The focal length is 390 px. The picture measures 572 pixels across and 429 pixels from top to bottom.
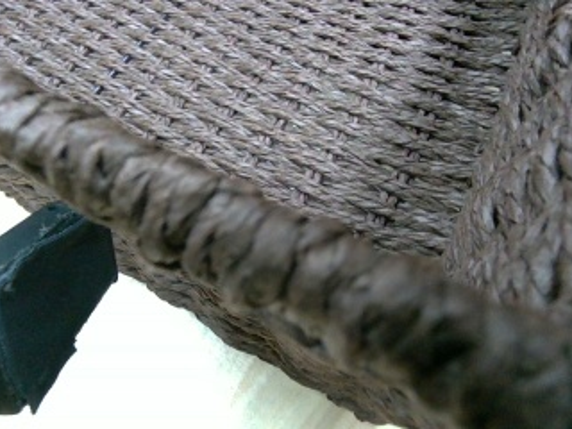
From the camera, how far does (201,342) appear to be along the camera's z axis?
14.6 centimetres

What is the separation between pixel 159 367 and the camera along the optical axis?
0.467 ft

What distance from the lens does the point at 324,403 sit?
0.443 ft

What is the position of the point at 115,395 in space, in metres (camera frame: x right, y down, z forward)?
(-0.062, 0.066, 0.138)

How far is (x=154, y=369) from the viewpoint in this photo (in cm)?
14.2

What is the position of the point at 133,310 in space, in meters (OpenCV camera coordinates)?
(-0.061, 0.038, 0.152)

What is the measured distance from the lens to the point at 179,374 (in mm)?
141

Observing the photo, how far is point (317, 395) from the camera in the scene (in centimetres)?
13.6

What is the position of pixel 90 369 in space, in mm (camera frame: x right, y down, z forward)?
(-73, 58, 143)

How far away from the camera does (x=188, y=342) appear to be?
14.6 cm

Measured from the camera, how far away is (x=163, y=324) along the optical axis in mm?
149

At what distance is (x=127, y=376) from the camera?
5.56 inches

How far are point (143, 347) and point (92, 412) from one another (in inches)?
1.07
